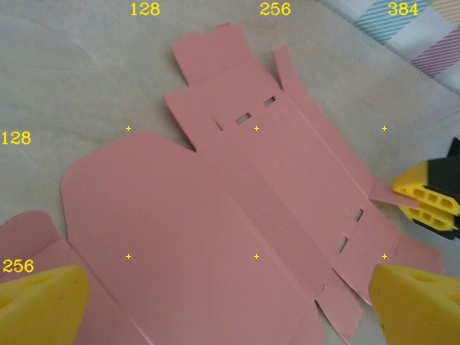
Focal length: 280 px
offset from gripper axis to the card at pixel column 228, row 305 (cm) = right by 0; down by 8
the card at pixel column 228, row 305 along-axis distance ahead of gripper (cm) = 6
